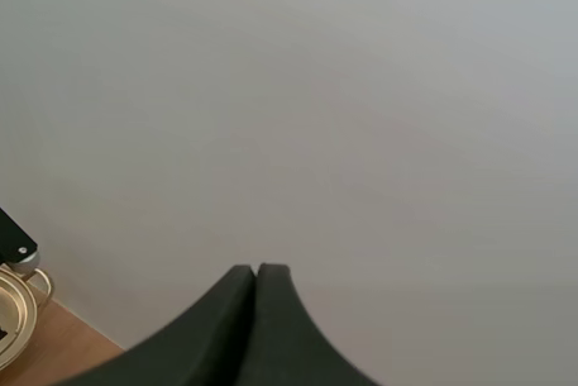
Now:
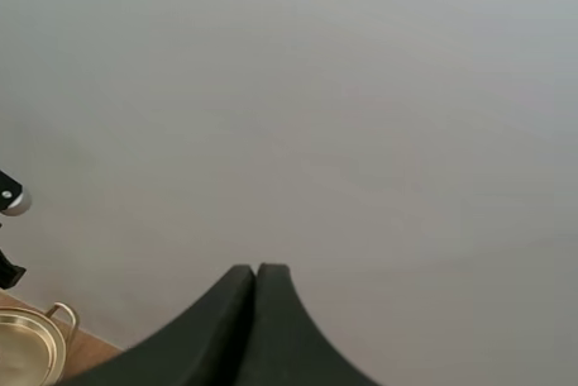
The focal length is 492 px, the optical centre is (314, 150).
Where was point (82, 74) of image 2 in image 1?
[103, 47]
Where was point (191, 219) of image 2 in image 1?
[185, 208]
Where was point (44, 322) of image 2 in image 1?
[20, 285]
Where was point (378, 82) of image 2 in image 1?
[396, 106]
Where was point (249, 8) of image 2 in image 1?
[282, 12]
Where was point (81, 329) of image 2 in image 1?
[54, 300]
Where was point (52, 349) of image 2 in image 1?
[23, 314]
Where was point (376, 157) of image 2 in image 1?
[380, 179]
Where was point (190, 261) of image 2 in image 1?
[176, 249]
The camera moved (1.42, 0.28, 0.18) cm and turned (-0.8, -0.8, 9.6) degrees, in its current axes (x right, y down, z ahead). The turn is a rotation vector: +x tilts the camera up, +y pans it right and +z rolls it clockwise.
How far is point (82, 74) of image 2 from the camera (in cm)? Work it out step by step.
Same point in image 1: (103, 47)
Lens distortion: small
Without the rotation = (103, 47) rotated by (0.8, 0.8, -9.6) degrees = (96, 76)
Shift in x = 96 - 82 = 14 px
Pixels from centre = 96 - 314 = -218 px
Depth = (focal length · move right - pixels from centre · move ahead) / shift = (492 · 1.42 - (-218) · 0.18) / 14 = (698.64 - (-39.24)) / 14 = 737.88 / 14 = 52.7 cm
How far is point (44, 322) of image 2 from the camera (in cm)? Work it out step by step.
Same point in image 1: (20, 285)
Lens distortion: small
Without the rotation = (20, 285) rotated by (0.8, 0.8, -9.6) degrees = (56, 323)
Shift in x = 56 - 44 = 12 px
Pixels from centre = 56 - 314 = -258 px
Depth = (focal length · move right - pixels from centre · move ahead) / shift = (492 · 1.42 - (-258) · 0.18) / 12 = (698.64 - (-46.44)) / 12 = 745.08 / 12 = 62.1 cm
